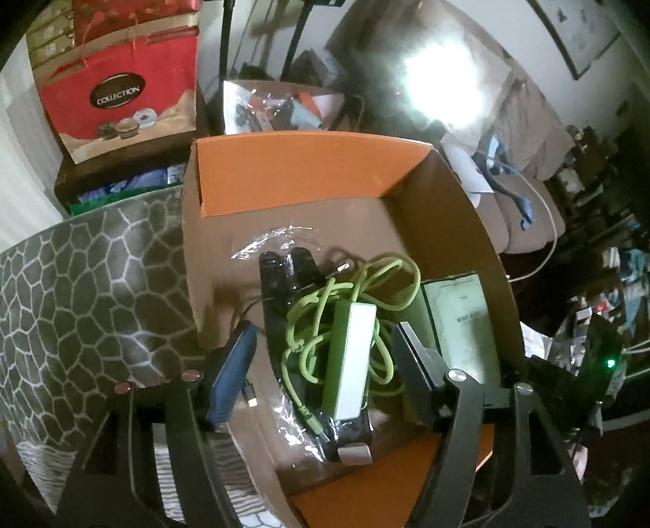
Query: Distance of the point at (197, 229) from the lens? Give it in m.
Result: I'd say 0.169 m.
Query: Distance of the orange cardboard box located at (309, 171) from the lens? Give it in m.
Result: I'd say 0.215 m.
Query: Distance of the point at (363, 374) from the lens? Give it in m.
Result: I'd say 0.176 m.
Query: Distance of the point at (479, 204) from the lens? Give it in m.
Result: I'd say 0.755 m.
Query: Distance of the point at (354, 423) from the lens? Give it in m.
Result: I'd say 0.190 m.
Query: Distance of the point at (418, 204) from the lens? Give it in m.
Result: I'd say 0.278 m.
